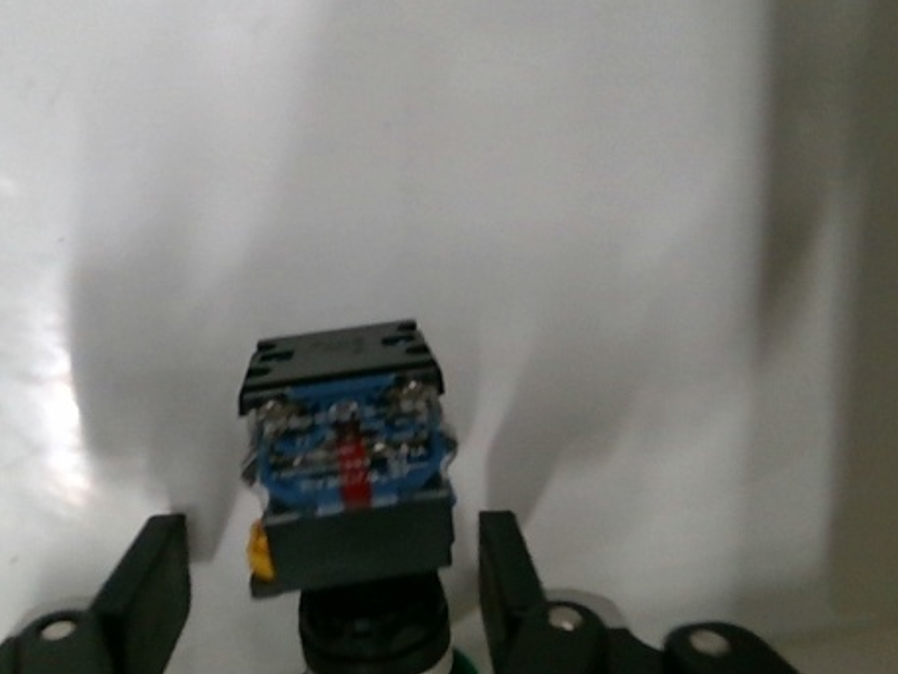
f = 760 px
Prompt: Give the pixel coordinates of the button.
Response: (344, 445)

